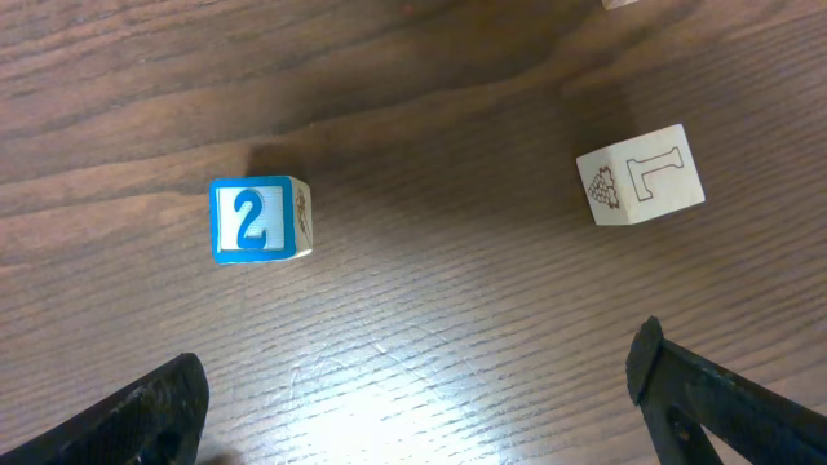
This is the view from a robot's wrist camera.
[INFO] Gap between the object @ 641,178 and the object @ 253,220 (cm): 11.1
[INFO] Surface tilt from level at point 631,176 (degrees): 3
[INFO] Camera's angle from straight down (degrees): 2
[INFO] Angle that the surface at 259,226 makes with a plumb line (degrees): 89
